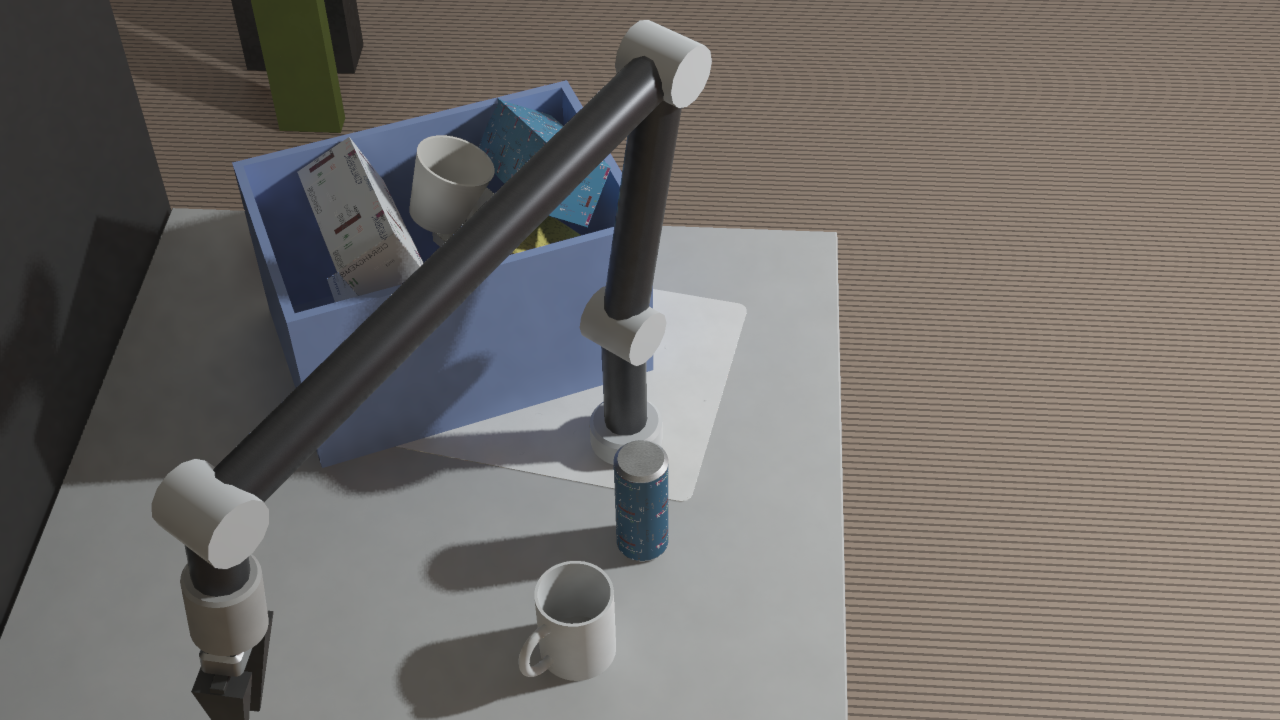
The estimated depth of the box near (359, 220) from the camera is 1.64 m.
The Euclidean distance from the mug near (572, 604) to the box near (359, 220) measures 0.44 m.
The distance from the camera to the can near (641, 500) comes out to 1.57 m.
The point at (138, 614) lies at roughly 1.61 m from the camera.
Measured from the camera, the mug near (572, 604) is 1.58 m away.
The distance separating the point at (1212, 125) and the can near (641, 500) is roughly 2.01 m.
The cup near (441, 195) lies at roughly 1.71 m from the camera.
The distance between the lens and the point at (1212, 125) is 3.14 m.
